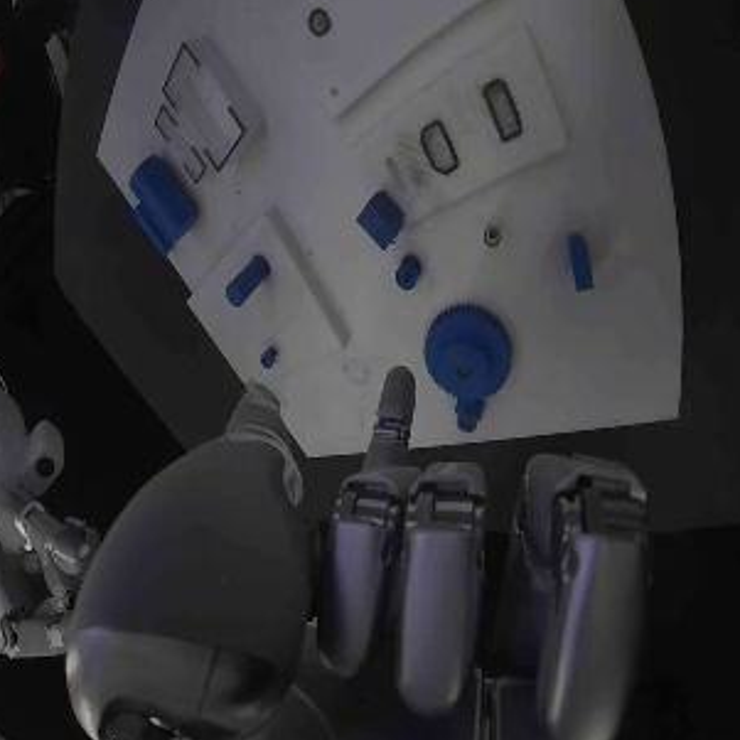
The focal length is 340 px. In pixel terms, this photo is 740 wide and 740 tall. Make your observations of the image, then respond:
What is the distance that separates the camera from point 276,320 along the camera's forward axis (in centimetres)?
27.9

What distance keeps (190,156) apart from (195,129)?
0.075 ft

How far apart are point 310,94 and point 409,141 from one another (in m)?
0.065

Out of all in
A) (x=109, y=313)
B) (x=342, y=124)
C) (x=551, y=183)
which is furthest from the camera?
(x=109, y=313)

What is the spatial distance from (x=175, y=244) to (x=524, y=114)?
302mm

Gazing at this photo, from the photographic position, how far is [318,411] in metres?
0.353

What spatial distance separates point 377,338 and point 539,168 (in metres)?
0.154

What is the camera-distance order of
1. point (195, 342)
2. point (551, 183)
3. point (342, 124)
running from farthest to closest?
point (195, 342)
point (342, 124)
point (551, 183)

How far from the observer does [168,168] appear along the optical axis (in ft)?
0.773

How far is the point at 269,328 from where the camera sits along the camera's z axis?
0.289 meters

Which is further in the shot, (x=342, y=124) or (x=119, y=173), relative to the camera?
(x=119, y=173)

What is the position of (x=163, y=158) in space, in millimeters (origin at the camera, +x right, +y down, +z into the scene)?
(-167, -154, 235)

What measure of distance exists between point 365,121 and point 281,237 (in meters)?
0.091

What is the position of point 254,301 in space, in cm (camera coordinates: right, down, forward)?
(-9.8, -4.9, 27.7)

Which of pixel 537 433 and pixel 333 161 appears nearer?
pixel 333 161

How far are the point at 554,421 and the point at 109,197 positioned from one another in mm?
473

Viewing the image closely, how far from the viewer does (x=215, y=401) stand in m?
0.441

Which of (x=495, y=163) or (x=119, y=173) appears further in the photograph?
(x=119, y=173)

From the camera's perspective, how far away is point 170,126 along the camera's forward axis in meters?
0.203

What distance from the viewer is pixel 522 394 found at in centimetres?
24.0

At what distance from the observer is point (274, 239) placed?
0.236 m

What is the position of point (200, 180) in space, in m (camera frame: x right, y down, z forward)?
(-0.131, -0.129, 0.238)

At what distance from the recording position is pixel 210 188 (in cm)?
24.1
